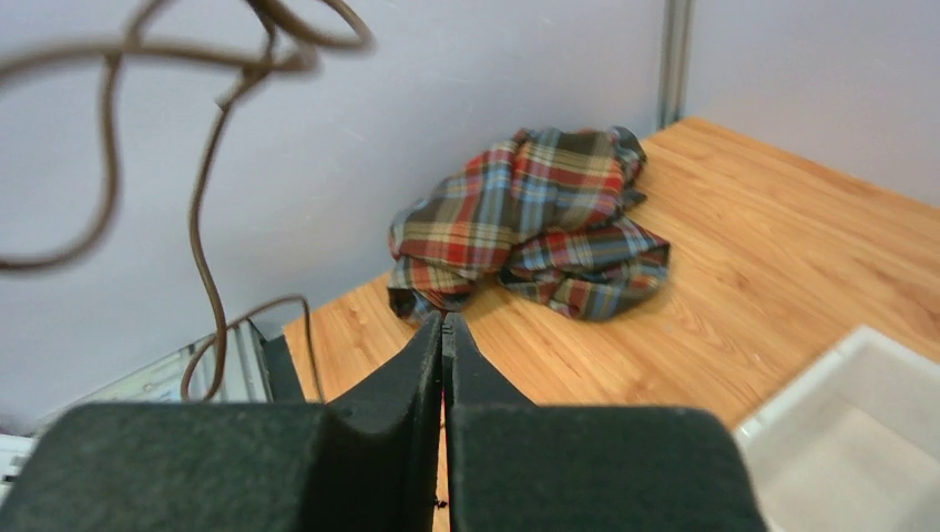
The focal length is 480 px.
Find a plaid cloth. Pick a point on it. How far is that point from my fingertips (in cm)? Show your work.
Where the fingertips would meet: pixel (446, 326), depth ~ 14.9 cm
Plaid cloth: pixel (520, 218), depth ~ 50.8 cm
Ahead = object depth - fingertip depth = 50.8 - 14.9 = 35.9 cm
Right of the fingertips ~ 6.4 cm
Down from the fingertips ~ -6.7 cm
Distance = sqrt(ahead**2 + right**2 + down**2) = sqrt(35.9**2 + 6.4**2 + (-6.7)**2) = 37.1 cm
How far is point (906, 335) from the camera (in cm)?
43.1
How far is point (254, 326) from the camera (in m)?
0.63
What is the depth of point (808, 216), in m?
0.56
